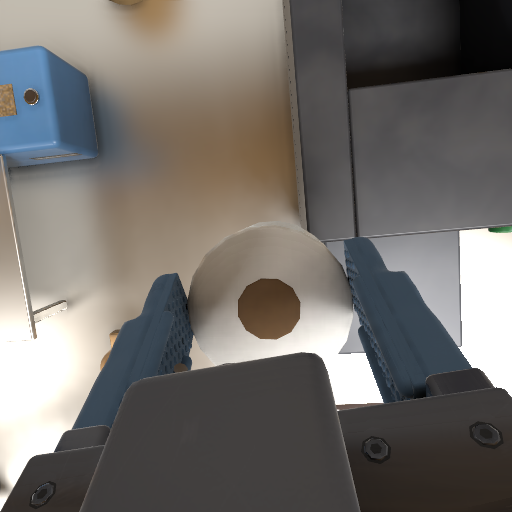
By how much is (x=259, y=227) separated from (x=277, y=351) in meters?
0.05

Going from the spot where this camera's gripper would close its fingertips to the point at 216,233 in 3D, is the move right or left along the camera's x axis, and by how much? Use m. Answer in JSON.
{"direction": "left", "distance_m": 0.043}

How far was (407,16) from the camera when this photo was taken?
28.0cm

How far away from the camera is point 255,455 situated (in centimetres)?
4.2

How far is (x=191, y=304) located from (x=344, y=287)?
6.4cm

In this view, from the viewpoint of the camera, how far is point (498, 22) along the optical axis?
229 mm

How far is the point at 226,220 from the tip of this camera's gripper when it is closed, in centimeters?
21.2

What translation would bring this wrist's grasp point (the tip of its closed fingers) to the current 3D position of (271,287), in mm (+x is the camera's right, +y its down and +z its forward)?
(2, 1, -7)

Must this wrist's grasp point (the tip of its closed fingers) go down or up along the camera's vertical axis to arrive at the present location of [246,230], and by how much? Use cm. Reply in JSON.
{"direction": "up", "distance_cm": 2.2}

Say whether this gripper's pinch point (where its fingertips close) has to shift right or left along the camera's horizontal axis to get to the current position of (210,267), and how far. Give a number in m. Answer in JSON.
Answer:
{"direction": "left", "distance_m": 0.023}

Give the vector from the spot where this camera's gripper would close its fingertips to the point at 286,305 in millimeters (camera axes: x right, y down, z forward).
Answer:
(9, 9, -7)

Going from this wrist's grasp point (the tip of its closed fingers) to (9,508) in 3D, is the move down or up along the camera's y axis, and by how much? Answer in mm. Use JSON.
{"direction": "down", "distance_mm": 34}

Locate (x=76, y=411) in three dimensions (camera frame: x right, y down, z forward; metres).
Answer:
(-0.198, 0.172, 0.403)

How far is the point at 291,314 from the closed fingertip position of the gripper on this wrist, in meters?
0.02

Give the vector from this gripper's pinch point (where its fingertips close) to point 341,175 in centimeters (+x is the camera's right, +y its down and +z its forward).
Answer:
(4.8, -6.1, 6.4)

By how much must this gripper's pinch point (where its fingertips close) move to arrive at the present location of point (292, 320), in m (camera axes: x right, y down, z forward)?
(0.011, 0.015, -0.006)

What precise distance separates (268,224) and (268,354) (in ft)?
0.18

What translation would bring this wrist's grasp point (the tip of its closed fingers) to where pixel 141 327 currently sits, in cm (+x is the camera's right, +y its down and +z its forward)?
(-4.3, 1.2, -3.5)

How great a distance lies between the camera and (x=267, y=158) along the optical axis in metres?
0.35

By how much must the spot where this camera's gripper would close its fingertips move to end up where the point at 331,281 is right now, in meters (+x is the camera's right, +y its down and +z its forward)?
(0.027, -0.001, -0.009)
